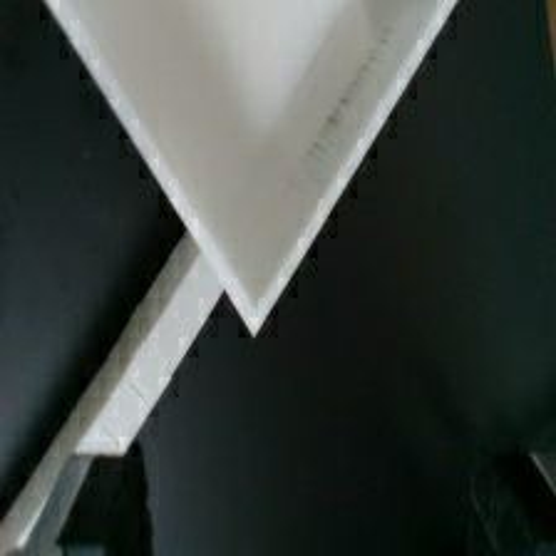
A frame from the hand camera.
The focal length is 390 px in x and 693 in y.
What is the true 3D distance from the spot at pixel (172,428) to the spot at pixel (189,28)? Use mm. 149 mm
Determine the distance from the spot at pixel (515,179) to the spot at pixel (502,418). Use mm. 159 mm
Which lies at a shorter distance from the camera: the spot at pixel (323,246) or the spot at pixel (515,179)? The spot at pixel (323,246)
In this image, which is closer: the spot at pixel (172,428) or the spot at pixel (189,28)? The spot at pixel (189,28)
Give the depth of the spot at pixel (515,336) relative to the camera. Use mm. 403 mm
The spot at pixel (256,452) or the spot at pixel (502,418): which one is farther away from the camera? The spot at pixel (502,418)
